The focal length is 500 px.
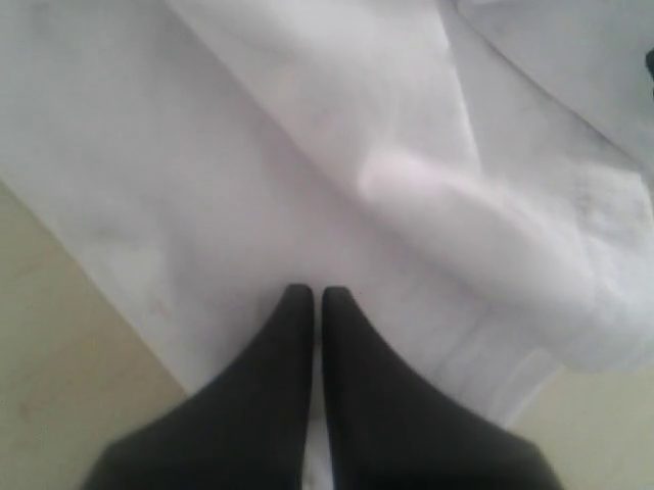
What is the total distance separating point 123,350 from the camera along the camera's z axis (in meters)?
0.118

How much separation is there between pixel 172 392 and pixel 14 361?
0.034 meters

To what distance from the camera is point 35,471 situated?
0.111 m

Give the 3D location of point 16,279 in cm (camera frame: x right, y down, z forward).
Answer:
(-6.8, 1.3, 11.2)

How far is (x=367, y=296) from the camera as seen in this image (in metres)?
0.137

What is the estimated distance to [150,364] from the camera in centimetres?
12.0

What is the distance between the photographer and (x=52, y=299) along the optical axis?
0.114 m

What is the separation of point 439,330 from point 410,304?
12 millimetres

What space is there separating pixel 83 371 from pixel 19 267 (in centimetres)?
2.7

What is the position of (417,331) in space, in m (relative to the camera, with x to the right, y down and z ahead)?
(0.026, 0.030, 0.141)

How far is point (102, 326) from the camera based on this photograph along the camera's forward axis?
0.117 m

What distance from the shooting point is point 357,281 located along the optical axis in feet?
0.445

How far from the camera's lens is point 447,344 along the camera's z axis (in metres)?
0.143

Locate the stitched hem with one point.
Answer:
(531, 357)

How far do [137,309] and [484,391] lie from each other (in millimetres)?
97
